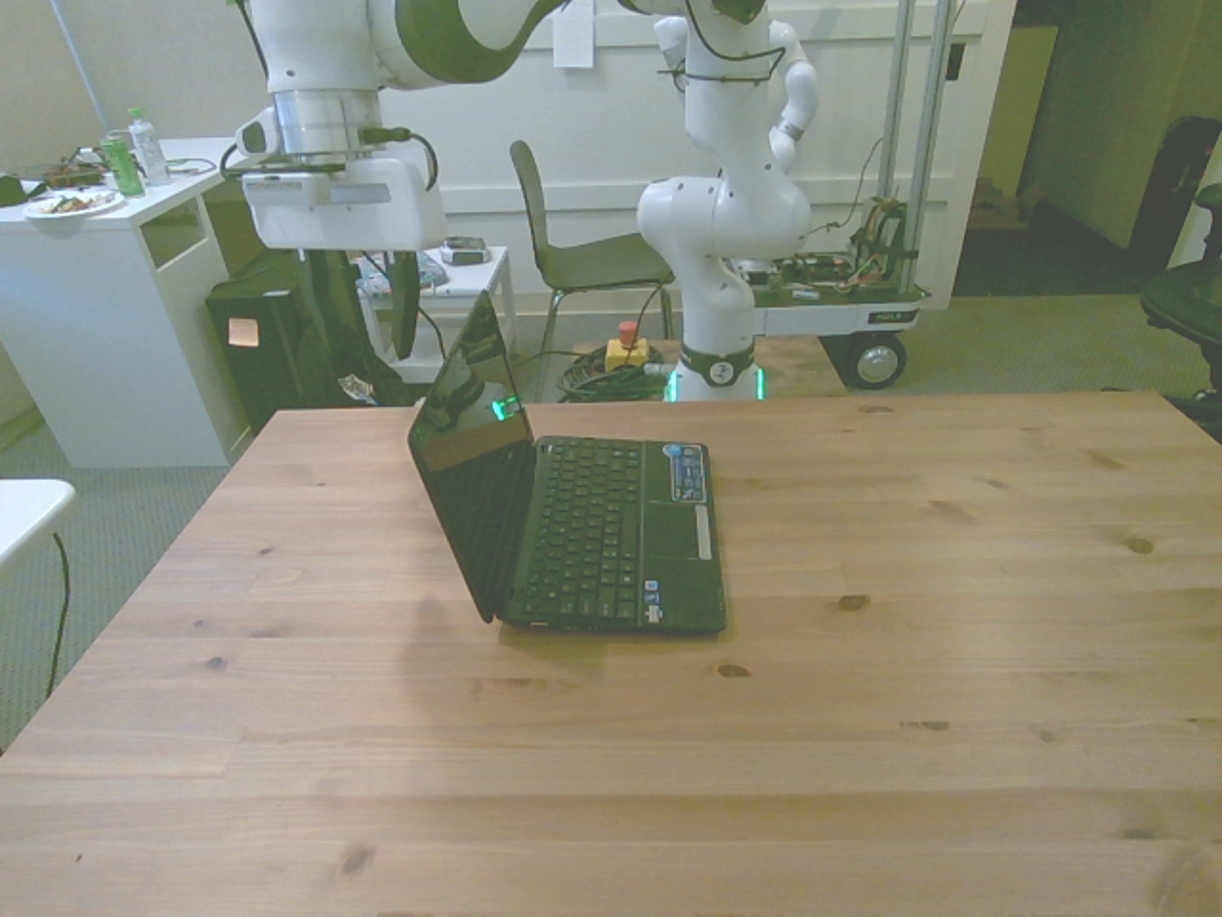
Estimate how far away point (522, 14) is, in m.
0.601
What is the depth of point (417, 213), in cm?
60.9
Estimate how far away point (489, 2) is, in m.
0.569
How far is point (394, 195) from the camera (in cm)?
61.2
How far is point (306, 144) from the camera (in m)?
0.604
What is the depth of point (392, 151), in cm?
61.0
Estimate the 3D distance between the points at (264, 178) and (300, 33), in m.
0.141
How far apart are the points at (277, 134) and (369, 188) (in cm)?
8.3
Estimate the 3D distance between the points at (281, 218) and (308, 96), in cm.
12.8
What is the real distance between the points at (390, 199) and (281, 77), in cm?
12.0
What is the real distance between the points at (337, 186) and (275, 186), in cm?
7.4
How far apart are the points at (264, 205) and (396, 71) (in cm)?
17.2
